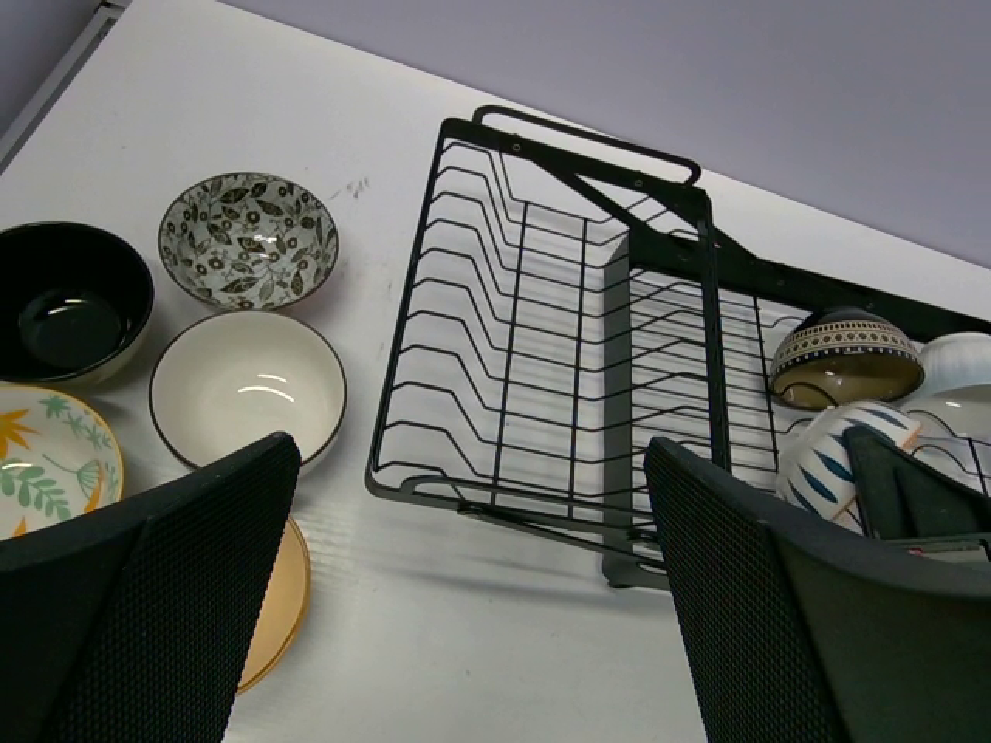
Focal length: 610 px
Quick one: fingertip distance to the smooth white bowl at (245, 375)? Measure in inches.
Roughly 12.2in
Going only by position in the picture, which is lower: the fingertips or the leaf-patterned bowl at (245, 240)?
The fingertips
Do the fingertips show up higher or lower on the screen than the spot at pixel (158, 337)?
Lower
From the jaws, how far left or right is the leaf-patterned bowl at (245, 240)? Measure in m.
Left 0.189m
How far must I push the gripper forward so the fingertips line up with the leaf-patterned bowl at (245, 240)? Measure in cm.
Roughly 29.2cm
